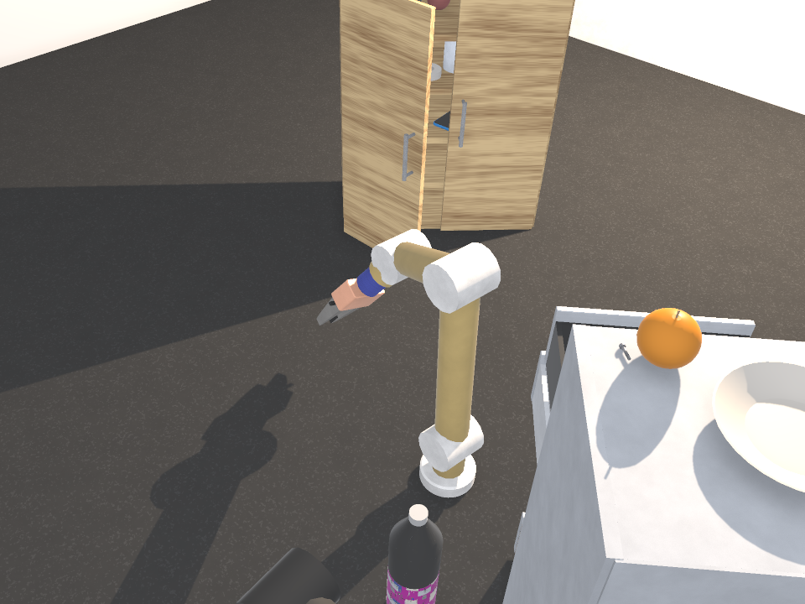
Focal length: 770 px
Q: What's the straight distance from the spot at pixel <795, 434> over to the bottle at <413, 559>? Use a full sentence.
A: In the real scene, the spot at pixel <795, 434> and the bottle at <413, 559> are separated by 0.62 m, point to point.
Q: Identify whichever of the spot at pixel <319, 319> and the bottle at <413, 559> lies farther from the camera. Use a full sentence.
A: Checking the spot at pixel <319, 319> against the bottle at <413, 559>, the farther from the camera turns out to be the spot at pixel <319, 319>.
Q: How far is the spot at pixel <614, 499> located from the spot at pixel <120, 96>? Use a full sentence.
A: The Euclidean distance from the spot at pixel <614, 499> to the spot at pixel <120, 96> measures 2.61 m.
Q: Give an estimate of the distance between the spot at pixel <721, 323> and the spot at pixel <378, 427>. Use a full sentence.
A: Measured point to point, the spot at pixel <721, 323> and the spot at pixel <378, 427> are 0.80 m apart.
